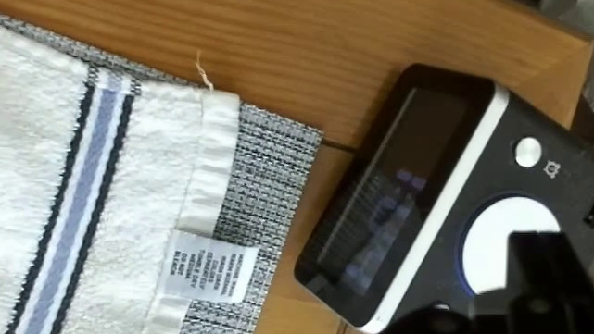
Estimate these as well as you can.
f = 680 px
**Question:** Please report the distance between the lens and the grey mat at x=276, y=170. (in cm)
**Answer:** 27.1

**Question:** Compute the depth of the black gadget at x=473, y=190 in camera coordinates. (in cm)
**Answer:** 21.6

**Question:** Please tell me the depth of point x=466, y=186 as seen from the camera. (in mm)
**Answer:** 215

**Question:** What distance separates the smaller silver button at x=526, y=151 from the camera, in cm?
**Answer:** 21.8

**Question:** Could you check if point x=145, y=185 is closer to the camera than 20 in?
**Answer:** yes

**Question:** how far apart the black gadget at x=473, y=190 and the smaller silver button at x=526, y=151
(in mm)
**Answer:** 23

